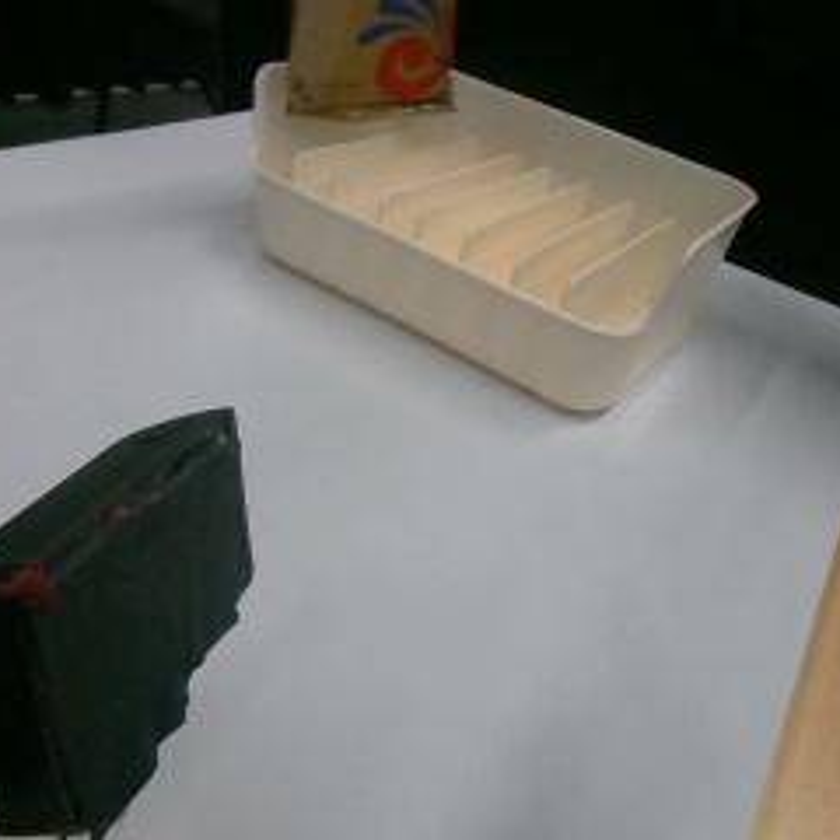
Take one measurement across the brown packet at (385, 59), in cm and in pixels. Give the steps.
Physical size ≈ 8.2 cm
Edges: (292, 59), (449, 59)
Size in the image = 449 − 292 = 157 px
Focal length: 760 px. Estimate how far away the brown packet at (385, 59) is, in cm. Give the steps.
Depth = focal length × physical size ÷ size in the image = 760 × 8.2 ÷ 157 = 39.7 cm
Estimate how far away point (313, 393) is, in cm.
32.0
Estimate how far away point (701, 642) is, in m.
0.260
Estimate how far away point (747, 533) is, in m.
0.312
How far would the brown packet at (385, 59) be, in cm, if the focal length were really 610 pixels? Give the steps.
Depth = focal length × physical size ÷ size in the image = 610 × 8.2 ÷ 157 = 31.9 cm
